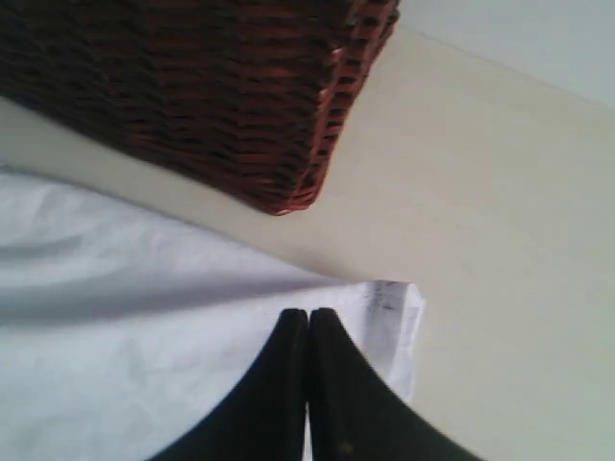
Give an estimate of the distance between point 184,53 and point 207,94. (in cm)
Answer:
~2.8cm
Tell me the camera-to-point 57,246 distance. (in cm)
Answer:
~31.1cm
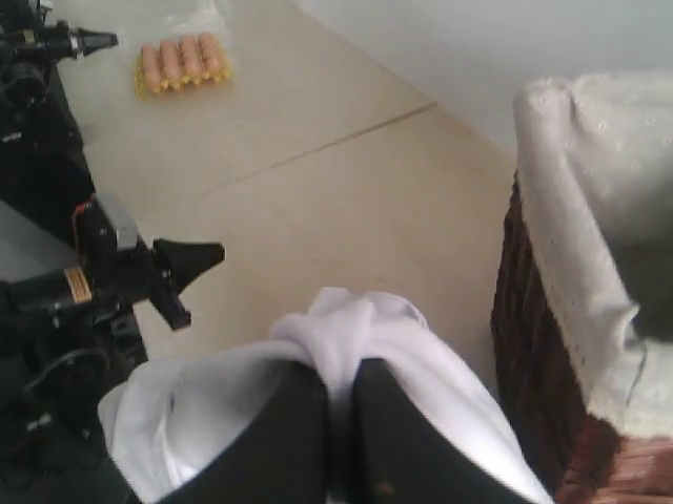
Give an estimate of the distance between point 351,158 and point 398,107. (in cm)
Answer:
~21.0cm
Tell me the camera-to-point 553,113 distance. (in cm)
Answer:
~43.1cm
